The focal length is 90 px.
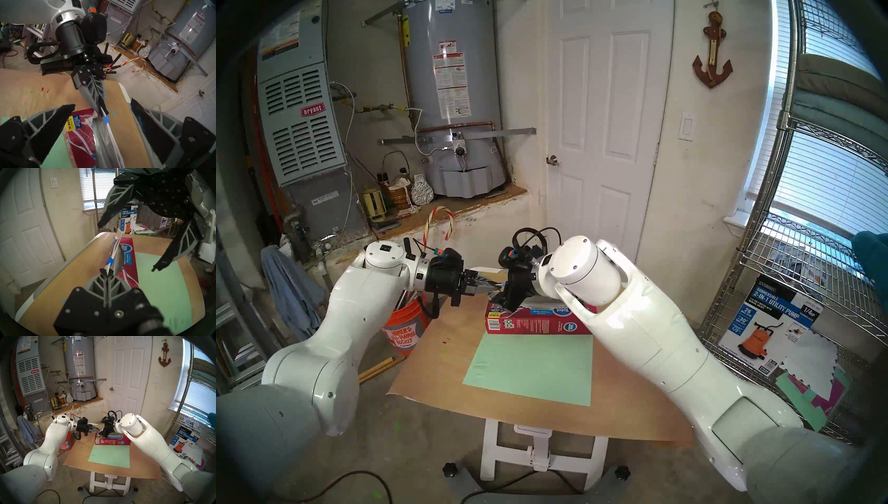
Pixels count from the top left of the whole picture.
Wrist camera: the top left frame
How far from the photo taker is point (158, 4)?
122.7 cm

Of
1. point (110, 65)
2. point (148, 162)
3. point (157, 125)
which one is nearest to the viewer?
point (157, 125)

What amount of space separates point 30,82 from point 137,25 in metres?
1.789

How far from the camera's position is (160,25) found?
1.453m

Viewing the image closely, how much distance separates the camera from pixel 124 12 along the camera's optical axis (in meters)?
1.048

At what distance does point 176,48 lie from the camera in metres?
1.045

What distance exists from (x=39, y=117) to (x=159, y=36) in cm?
160.4

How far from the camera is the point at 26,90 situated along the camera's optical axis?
0.218 m

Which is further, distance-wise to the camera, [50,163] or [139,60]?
[139,60]

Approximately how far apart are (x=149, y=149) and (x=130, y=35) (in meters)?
1.352

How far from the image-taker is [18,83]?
0.214 meters

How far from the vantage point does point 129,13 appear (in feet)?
3.410

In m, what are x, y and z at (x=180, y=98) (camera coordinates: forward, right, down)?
(1.235, 1.043, 0.213)

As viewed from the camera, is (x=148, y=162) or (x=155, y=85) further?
(x=155, y=85)

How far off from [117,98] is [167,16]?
174.2 cm

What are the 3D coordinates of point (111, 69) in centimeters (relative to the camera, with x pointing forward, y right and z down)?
(115.9, 4.2, -17.6)

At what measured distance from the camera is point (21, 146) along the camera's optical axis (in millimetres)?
40
